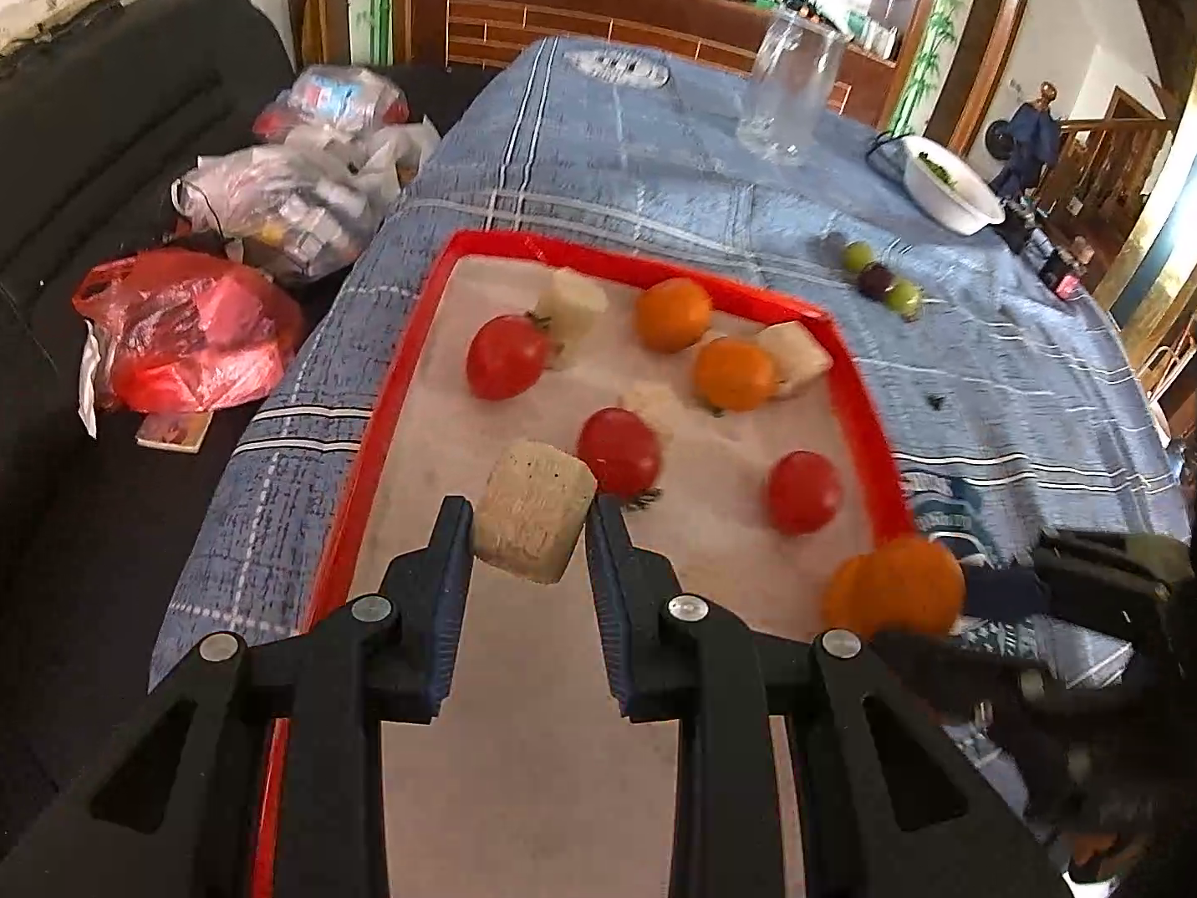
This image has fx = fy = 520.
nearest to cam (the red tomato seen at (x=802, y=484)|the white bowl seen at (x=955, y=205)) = the red tomato
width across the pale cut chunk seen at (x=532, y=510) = 2.3 cm
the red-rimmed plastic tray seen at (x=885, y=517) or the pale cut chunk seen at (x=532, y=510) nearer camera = the pale cut chunk
